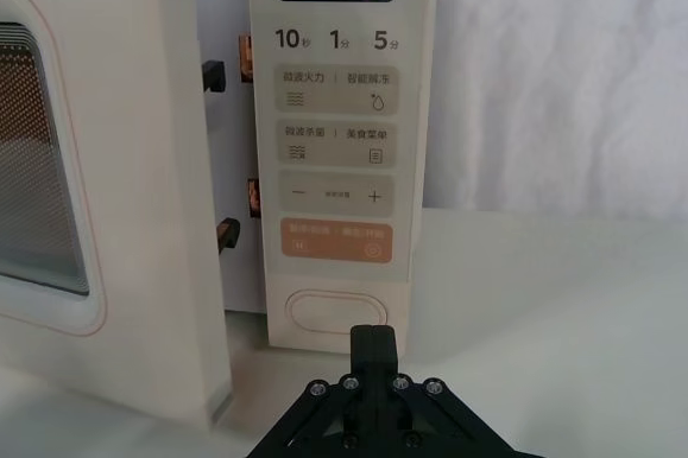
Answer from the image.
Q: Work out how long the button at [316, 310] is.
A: Roughly 5.8 cm at its longest.
